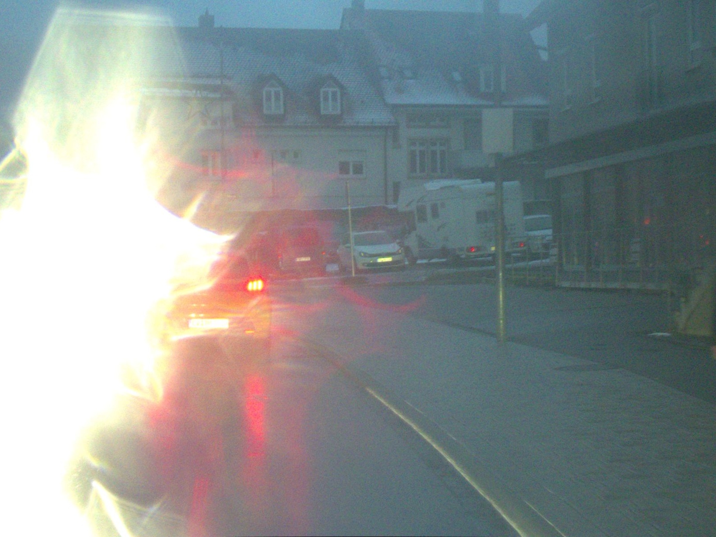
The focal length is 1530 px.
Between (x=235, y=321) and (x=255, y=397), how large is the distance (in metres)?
0.99

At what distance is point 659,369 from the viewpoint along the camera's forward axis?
1642 centimetres

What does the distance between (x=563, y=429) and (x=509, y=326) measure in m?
8.74

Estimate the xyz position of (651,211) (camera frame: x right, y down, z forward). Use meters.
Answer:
(6.64, -1.28, 34.68)

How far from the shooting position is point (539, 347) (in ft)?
65.9

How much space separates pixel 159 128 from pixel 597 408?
60.9 metres

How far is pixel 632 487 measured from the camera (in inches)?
362

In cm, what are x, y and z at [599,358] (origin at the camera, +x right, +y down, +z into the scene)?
(285, 105, 1811)

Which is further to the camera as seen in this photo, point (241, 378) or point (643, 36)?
point (643, 36)

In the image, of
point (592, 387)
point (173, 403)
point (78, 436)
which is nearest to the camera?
point (78, 436)

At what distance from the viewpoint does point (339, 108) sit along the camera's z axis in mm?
75546

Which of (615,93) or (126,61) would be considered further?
(126,61)

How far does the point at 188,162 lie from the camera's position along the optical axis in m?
72.7

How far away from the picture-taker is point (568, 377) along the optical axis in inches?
612

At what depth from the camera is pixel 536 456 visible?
1048 cm

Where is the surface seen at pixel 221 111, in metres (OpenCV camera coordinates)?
(-6.53, -7.46, 73.37)

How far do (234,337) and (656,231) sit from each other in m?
17.7

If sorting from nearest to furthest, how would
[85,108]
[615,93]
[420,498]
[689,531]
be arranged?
[689,531]
[420,498]
[615,93]
[85,108]

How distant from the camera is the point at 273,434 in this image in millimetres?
19209

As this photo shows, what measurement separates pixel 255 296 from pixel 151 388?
1.73 m

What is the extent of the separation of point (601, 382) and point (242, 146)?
196 ft

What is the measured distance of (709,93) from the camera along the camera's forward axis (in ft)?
101

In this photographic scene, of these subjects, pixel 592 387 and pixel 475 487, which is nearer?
pixel 475 487
